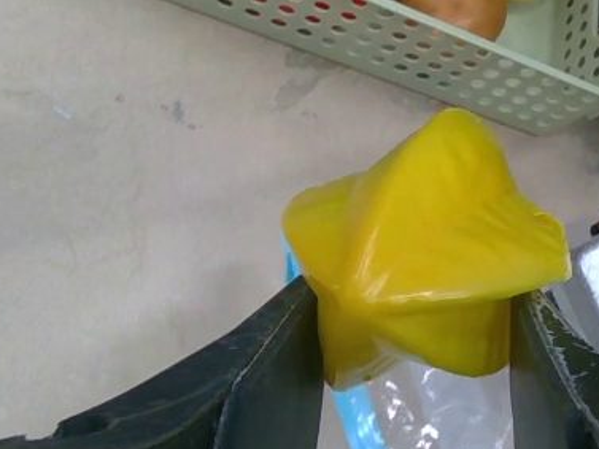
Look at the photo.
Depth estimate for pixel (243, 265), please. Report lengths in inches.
14.5 in.
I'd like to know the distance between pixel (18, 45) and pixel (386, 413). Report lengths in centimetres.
26.0 cm.
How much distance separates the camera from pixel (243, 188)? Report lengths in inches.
14.9 in.
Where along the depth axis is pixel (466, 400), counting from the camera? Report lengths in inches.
15.1 in.
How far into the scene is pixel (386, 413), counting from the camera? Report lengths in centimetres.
36.7 cm.
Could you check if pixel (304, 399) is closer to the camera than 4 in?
No.
